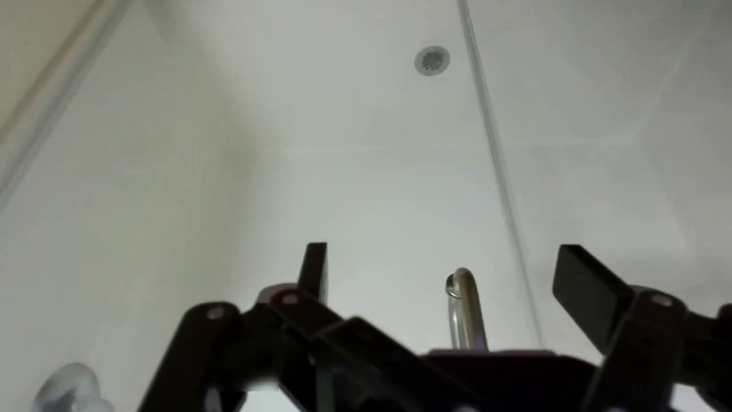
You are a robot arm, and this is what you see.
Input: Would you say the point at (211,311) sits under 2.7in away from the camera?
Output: No.
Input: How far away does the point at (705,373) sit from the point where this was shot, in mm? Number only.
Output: 114
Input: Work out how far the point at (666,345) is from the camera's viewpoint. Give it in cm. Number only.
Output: 9.0
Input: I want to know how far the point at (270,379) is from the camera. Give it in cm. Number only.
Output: 11.8
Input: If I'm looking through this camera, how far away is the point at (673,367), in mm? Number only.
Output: 84
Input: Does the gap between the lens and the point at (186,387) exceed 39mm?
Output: Yes.
